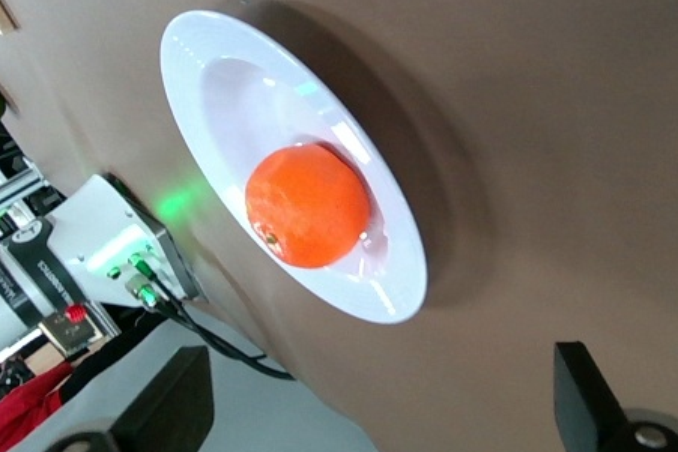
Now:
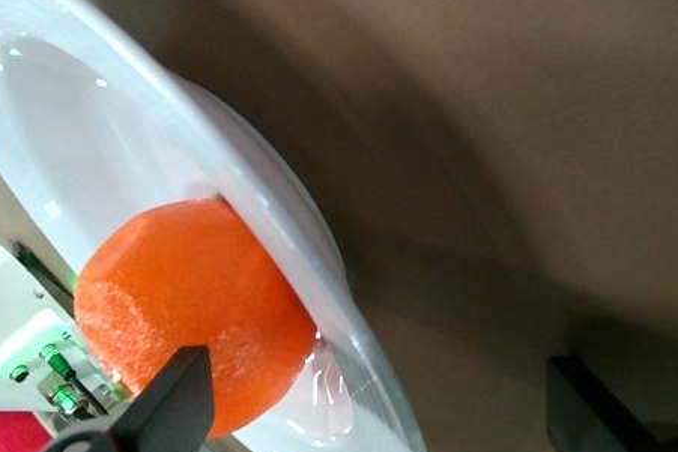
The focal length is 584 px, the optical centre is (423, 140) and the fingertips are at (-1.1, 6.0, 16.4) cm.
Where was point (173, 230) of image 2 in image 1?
[300, 157]
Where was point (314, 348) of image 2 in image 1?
[366, 229]
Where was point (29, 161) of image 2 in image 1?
[202, 129]
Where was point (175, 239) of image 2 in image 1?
[302, 162]
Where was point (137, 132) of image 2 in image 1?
[271, 108]
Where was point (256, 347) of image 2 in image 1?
[341, 220]
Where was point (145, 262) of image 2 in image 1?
[288, 172]
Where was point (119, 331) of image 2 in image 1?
[277, 206]
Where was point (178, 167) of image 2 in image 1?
[292, 127]
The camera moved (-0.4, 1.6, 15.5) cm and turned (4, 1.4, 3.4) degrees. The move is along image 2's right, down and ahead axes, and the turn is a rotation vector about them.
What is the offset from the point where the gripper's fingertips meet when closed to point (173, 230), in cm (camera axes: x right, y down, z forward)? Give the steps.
In image 1: (300, 157)
Lens distortion: small
With the camera's turn undone = (300, 157) rotated by (-4, -1.4, -3.4) degrees = (287, 206)
Shift in x = 287 - 173 = 114 px
Pixels from centre = 287 - 423 = -136 px
Depth = (focal length * move right - pixels from centre * move ahead) / shift = (584 * (-0.4) - (-136) * 15.5) / 114 = (-233.6 - (-2108)) / 114 = 1874.4 / 114 = 16.4 cm
Right of the camera = (x - centre x) * depth / focal length = (173 - 423) * 16.4 / 584 = -7.0 cm
Down from the camera = (y - centre y) * depth / focal length = (230 - 140) * 16.4 / 584 = 2.5 cm
From the fingertips = (right, down, depth) - fingertips = (-7.0, 2.5, 16.4) - (-1.1, 6.0, 16.4) = (-5.9, -3.5, 0.0) cm
Would the fingertips close on that exact spot? no
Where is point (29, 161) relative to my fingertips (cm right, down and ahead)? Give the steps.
In image 1: (202, 129)
Lens distortion: small
With the camera's turn undone = (202, 129) rotated by (-4, -1.4, -3.4) degrees = (186, 184)
Shift in x = 186 - 29 = 157 px
Pixels from centre = 186 - 423 = -237 px
Depth = (focal length * move right - pixels from centre * move ahead) / shift = (584 * (-0.4) - (-237) * 15.5) / 157 = (-233.6 - (-3673.5)) / 157 = 3439.9 / 157 = 21.9 cm
Right of the camera ~ -15.0 cm
Down from the camera ~ 0.8 cm
From the fingertips = (right, down, depth) - fingertips = (-15.0, 0.8, 21.9) - (-1.1, 6.0, 16.4) = (-13.9, -5.2, 5.5) cm
Would the fingertips close on that exact spot? no
